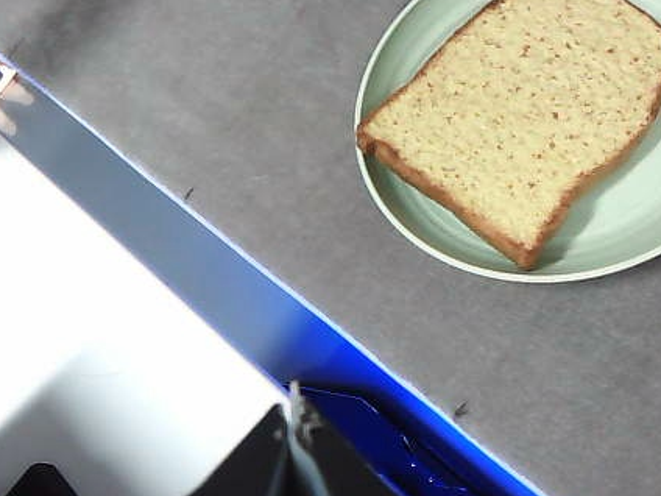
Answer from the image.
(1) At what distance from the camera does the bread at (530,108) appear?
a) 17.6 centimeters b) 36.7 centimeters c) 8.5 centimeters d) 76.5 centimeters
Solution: b)
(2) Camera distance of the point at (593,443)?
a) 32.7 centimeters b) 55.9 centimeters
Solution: a)
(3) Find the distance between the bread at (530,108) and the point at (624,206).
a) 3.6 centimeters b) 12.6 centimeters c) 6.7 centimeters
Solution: c)
